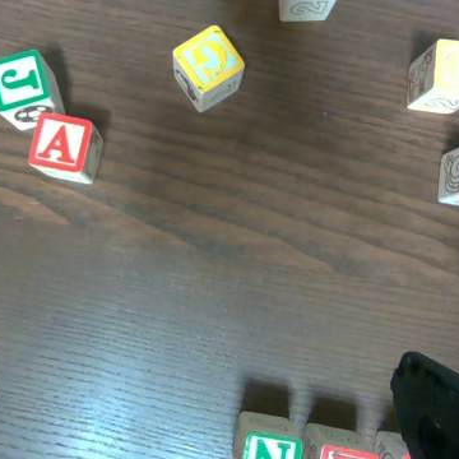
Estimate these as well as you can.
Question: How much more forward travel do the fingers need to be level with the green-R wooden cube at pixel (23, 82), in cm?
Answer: approx. 16.7 cm

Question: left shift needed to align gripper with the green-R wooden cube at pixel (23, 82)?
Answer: yes

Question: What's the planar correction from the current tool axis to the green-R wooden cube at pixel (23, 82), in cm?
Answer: left: 9.0 cm; up: 4.6 cm

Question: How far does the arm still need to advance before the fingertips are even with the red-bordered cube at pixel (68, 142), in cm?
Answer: approx. 15.0 cm

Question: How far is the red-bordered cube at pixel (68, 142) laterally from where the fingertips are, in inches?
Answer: left: 2.5 in

